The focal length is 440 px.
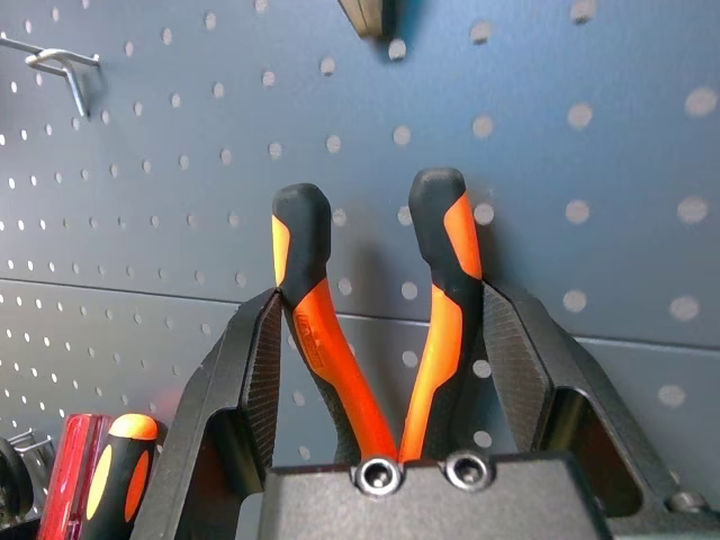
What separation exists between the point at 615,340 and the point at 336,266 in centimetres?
9.5

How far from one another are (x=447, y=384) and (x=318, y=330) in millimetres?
42

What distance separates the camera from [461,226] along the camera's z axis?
123 millimetres

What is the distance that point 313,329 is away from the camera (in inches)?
5.40

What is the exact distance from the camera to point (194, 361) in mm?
222

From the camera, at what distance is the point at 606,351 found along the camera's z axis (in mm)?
128

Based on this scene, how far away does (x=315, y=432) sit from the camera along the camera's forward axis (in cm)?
18.7

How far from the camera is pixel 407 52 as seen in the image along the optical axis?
144mm

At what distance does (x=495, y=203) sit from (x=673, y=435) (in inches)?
3.26

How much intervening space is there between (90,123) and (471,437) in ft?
0.80

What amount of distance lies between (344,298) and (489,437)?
0.07 meters

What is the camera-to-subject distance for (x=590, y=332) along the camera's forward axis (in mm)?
130

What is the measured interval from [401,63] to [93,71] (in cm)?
17.6

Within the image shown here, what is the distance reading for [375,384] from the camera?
0.17 metres

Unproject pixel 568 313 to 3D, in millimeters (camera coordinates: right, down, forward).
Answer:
(64, 13, 132)

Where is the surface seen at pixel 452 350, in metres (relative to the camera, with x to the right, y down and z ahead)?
(0.029, 0.024, 0.131)

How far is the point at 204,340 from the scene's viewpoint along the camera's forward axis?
21.5 cm

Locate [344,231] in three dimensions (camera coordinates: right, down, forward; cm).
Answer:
(-0.3, -1.4, 16.6)
